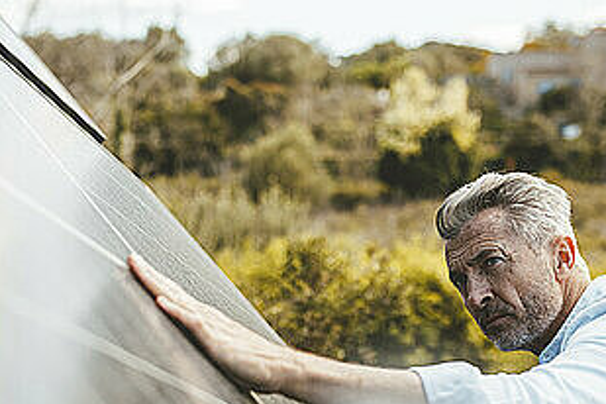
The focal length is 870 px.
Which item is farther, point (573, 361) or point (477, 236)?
point (477, 236)

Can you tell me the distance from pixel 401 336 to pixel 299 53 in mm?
34623

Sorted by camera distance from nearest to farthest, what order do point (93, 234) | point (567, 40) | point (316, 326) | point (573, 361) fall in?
point (93, 234)
point (573, 361)
point (316, 326)
point (567, 40)

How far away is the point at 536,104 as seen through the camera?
1763 inches

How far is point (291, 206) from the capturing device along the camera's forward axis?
15804 millimetres

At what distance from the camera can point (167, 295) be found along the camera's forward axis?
5.48 ft

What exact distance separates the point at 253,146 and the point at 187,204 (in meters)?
14.9

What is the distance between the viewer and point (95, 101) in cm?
2234

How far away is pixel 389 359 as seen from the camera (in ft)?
26.9

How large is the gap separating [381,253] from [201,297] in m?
8.01

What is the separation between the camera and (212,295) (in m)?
2.31

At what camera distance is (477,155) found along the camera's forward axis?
29.1 metres

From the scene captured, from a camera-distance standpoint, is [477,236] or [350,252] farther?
[350,252]

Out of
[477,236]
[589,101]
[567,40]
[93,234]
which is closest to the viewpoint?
[93,234]

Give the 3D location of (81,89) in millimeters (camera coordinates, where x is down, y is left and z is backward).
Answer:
(-2961, 5832, -22879)

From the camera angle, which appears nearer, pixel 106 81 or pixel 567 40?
pixel 106 81

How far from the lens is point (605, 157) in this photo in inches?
1313

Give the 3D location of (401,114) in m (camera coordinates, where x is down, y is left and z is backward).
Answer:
(-2.86, -3.21, -29.25)

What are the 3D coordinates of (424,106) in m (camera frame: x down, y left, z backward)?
(-3.13, -4.00, -29.38)

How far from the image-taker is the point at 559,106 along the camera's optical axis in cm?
4281

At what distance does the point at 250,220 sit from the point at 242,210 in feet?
0.97

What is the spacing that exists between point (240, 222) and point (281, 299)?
582 cm

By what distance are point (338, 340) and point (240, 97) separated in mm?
28027
